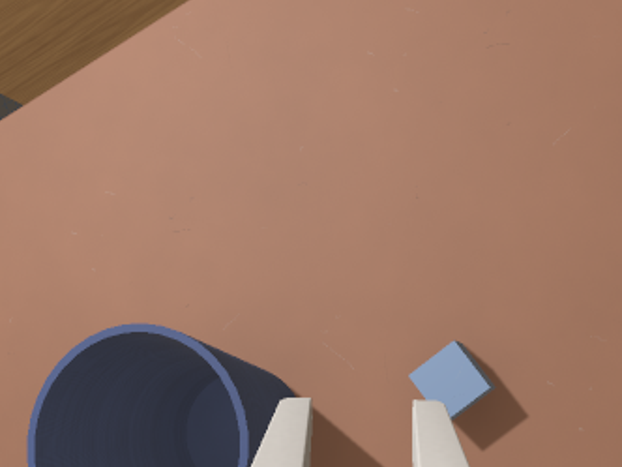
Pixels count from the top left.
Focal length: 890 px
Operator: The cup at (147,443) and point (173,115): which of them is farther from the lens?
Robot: point (173,115)
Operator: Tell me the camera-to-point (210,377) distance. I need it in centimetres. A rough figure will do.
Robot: approximately 41 cm
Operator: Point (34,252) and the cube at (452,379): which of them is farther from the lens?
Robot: point (34,252)
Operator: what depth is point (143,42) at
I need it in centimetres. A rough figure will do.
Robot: approximately 46 cm
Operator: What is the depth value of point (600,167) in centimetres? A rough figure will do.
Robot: approximately 38 cm
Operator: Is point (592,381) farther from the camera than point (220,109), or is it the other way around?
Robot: point (220,109)
